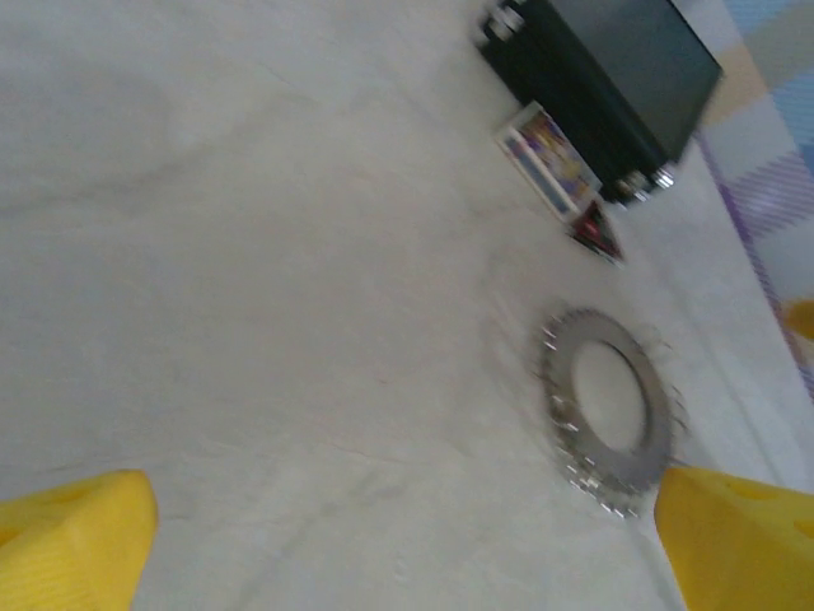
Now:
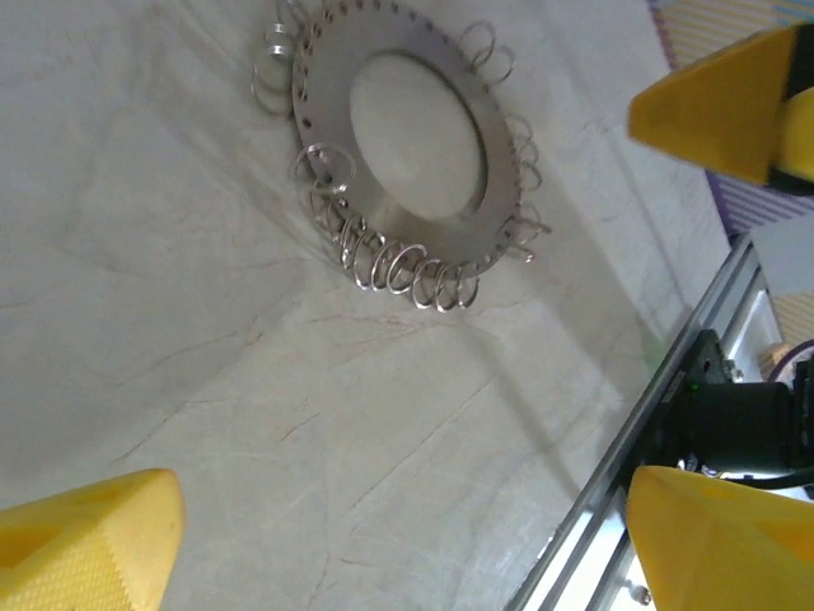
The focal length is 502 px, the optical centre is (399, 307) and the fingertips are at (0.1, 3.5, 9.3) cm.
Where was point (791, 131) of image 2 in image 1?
out of view
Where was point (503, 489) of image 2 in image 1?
out of view
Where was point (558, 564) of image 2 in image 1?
out of view
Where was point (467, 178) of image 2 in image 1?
[636, 425]
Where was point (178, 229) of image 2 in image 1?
[491, 436]
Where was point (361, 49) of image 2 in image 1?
[580, 338]
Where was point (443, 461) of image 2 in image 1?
out of view
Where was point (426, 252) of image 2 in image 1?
[611, 472]
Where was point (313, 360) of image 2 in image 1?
[547, 530]
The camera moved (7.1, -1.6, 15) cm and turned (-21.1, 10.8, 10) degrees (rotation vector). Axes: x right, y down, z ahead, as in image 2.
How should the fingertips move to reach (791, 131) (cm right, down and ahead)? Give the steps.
Match in image 1: out of view, so can't triangulate
Depth ≈ 10.7 cm
Right of the camera ≈ 8.5 cm
Down from the camera ≈ -3.8 cm
From the fingertips = (right, down, depth) - fingertips = (8.5, -3.8, 10.7) - (0.1, 3.5, 9.3) = (8.4, -7.3, 1.4) cm
If I closed now, would that point be between the fingertips? no
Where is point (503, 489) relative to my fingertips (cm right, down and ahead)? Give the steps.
Match in image 1: out of view, so can't triangulate
Depth ≈ 23.9 cm
Right of the camera = (x - centre x) * depth / focal length = (503 - 399) * 23.9 / 502 = 5.0 cm
Down from the camera = (y - centre y) * depth / focal length = (489 - 307) * 23.9 / 502 = 8.7 cm
From the fingertips = (right, down, depth) - fingertips = (5.0, 8.7, 23.9) - (0.1, 3.5, 9.3) = (4.9, 5.2, 14.6) cm
If I closed now, would that point be between the fingertips? no
